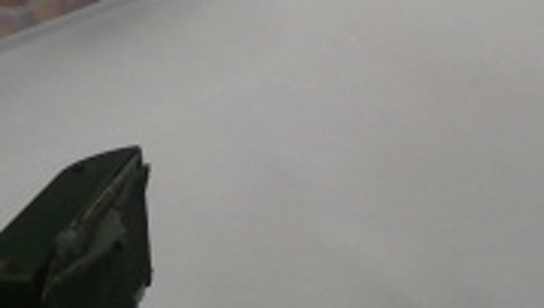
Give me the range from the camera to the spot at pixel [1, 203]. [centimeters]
It's 20.1 centimeters away.
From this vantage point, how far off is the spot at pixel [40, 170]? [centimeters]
It's roughly 20.6 centimeters from the lens.
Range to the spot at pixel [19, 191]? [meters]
Maybe 0.203 meters.
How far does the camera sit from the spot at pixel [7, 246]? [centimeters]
It's 7.5 centimeters away.
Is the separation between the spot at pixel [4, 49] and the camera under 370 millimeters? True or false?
true
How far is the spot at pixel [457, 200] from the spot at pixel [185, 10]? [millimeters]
roughly 122 millimeters
